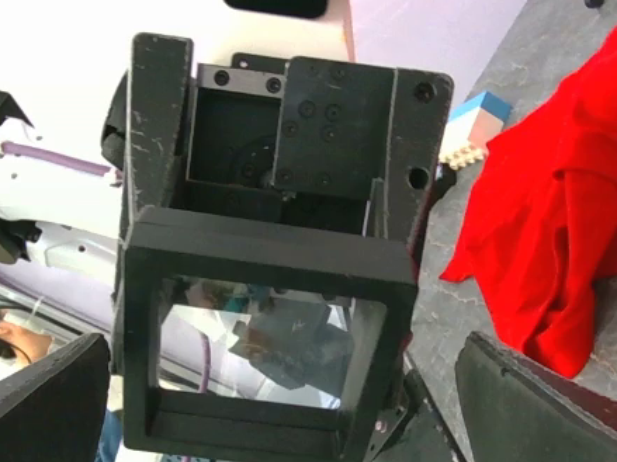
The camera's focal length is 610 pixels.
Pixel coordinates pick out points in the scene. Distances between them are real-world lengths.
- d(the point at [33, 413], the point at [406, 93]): 166 mm
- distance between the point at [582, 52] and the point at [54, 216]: 462 mm
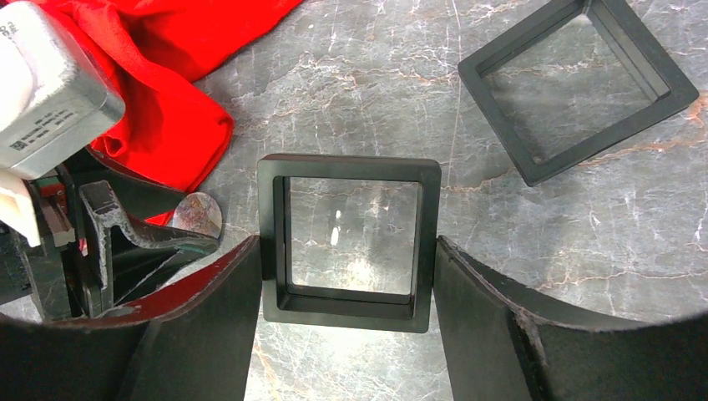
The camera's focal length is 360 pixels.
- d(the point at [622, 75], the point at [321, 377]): 230 mm
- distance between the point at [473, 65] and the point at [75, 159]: 205 mm
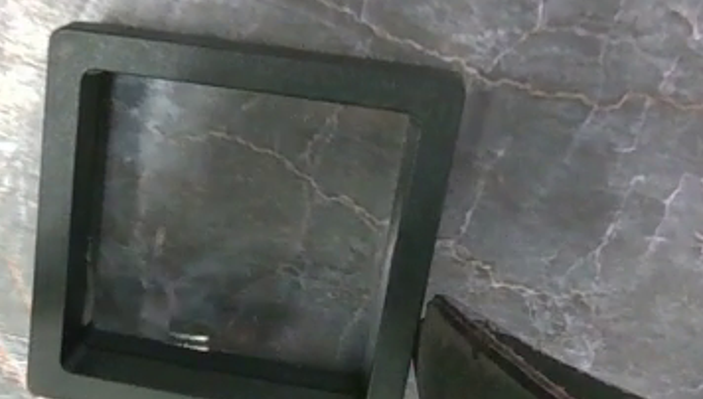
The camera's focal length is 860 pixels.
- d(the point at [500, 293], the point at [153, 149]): 72 mm
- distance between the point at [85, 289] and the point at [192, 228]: 25 mm
